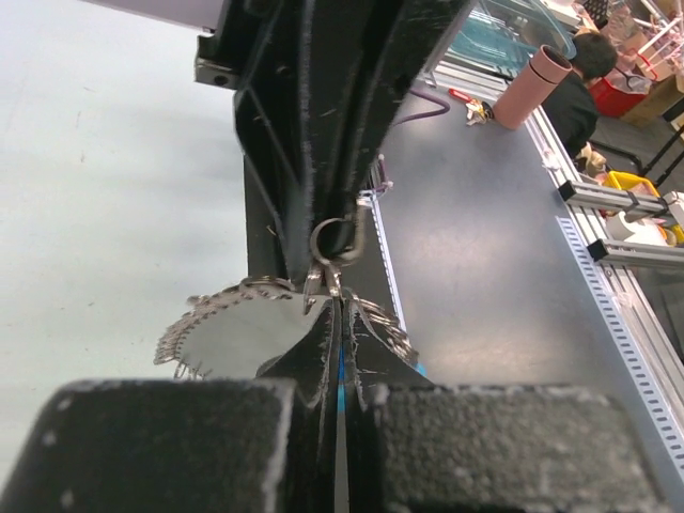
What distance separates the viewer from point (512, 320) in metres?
0.528

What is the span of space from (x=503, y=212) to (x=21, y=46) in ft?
2.143

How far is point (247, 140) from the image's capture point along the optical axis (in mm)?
180

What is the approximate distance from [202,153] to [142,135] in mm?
66

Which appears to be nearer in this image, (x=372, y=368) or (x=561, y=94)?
(x=372, y=368)

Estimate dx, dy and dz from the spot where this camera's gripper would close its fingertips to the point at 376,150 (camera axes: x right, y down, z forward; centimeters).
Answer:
(1.3, -5.8, 0.4)

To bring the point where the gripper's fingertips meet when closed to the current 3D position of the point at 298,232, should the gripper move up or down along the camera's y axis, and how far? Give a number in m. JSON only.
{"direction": "up", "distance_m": 0.028}

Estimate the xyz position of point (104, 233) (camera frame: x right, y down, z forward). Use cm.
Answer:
(-22.7, -2.5, 38.9)

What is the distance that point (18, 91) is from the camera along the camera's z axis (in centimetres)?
43.4

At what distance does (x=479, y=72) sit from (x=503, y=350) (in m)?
0.625

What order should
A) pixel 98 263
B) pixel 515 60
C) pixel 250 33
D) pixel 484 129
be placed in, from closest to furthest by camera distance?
1. pixel 250 33
2. pixel 98 263
3. pixel 484 129
4. pixel 515 60

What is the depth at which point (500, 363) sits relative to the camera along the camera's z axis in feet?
1.585

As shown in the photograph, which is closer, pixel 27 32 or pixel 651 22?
pixel 27 32

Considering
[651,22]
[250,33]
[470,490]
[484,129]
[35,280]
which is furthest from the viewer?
[651,22]

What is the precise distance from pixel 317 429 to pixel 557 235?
0.703 meters

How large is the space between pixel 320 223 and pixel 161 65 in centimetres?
50.1

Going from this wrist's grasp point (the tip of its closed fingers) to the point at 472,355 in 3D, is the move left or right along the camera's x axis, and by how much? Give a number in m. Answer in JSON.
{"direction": "right", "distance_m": 0.147}

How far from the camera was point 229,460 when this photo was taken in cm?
3.1

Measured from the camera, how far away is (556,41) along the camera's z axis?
1.116 m

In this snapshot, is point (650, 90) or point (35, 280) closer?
point (35, 280)

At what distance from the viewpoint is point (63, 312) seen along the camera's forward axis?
34.2 centimetres

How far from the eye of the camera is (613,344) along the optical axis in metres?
0.577

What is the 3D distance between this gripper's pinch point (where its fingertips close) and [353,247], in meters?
0.025

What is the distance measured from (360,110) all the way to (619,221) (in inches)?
30.51

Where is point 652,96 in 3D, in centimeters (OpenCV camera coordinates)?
(236.7, -125.7, 318.9)

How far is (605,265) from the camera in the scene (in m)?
0.667

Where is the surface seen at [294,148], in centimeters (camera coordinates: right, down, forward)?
(-2.0, -4.3, 16.0)
